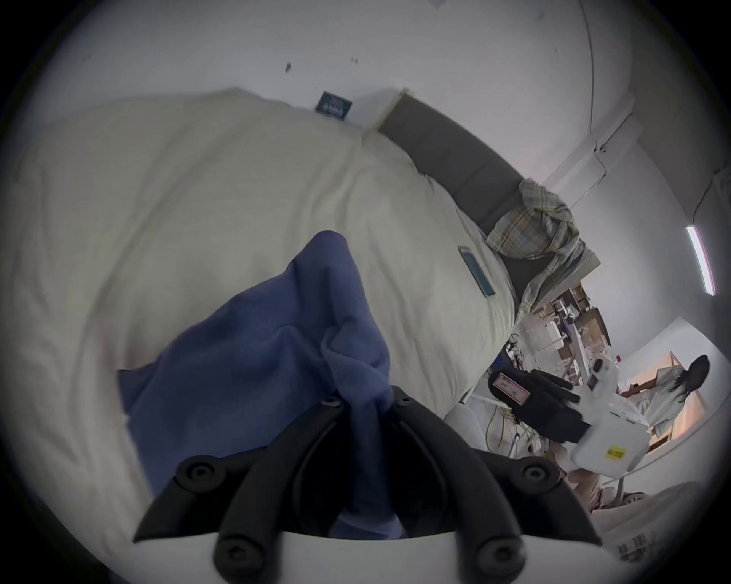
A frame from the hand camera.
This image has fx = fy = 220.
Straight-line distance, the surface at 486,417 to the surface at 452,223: 125 centimeters.
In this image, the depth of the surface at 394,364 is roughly 25 centimeters.
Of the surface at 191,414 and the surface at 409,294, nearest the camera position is the surface at 191,414.
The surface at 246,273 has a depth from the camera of 21 centimeters.
